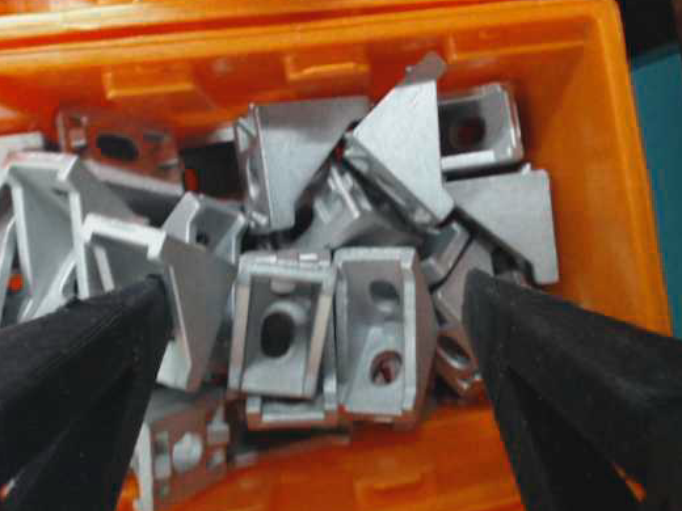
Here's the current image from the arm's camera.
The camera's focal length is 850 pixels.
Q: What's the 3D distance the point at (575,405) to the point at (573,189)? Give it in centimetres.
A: 10.8 centimetres
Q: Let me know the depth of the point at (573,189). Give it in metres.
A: 0.205 metres
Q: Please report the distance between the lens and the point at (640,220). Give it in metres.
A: 0.187 metres
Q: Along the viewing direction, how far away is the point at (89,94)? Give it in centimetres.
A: 17.1 centimetres
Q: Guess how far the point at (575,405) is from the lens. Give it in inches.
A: 4.2 inches
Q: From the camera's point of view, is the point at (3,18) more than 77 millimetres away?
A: yes
